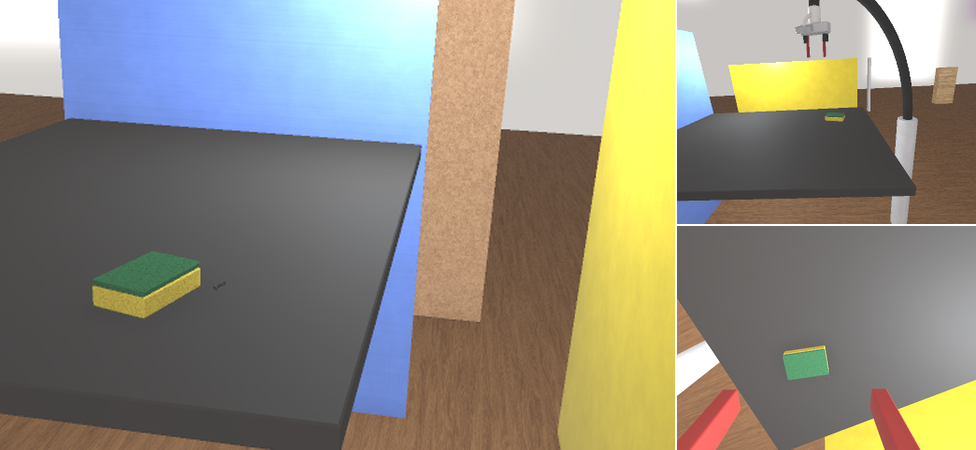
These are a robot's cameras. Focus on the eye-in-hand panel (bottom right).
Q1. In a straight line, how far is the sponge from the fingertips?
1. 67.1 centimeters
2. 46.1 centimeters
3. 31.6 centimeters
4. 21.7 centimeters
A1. 3.

